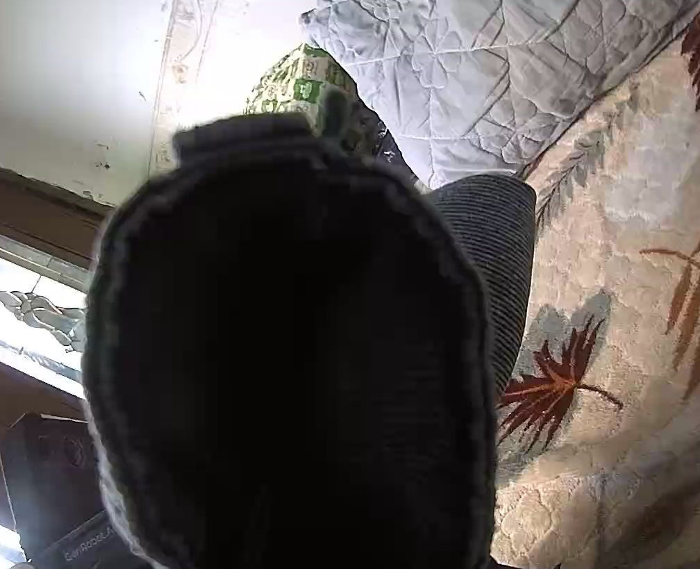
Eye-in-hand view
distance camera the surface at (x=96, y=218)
116.8 centimeters
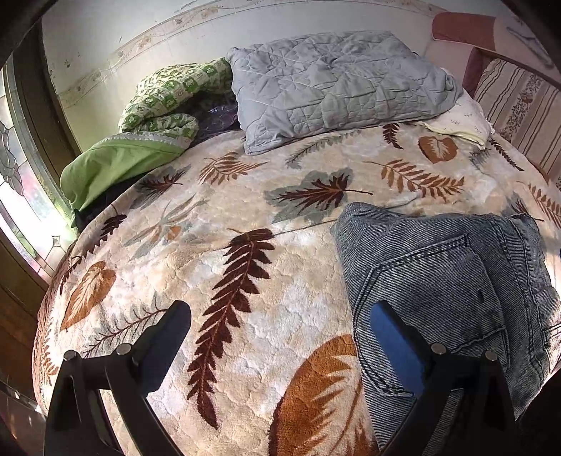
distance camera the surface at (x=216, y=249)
26.3 centimeters
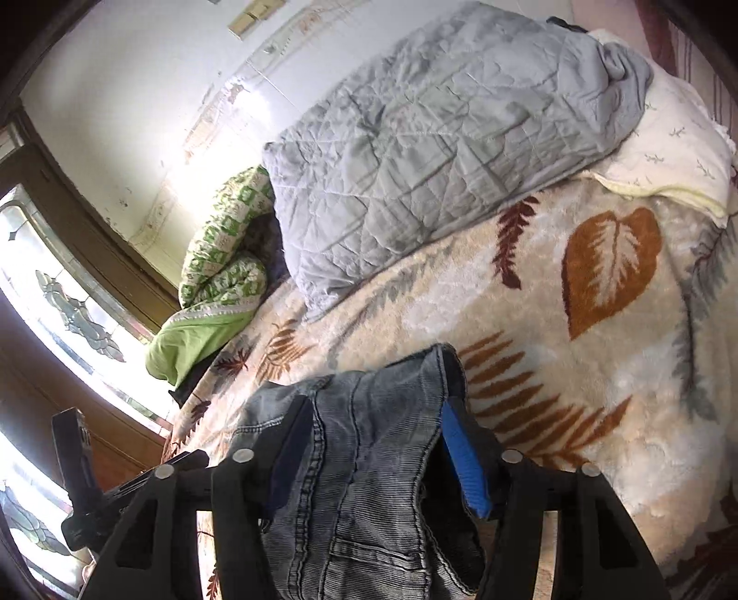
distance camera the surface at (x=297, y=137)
41.9 centimeters
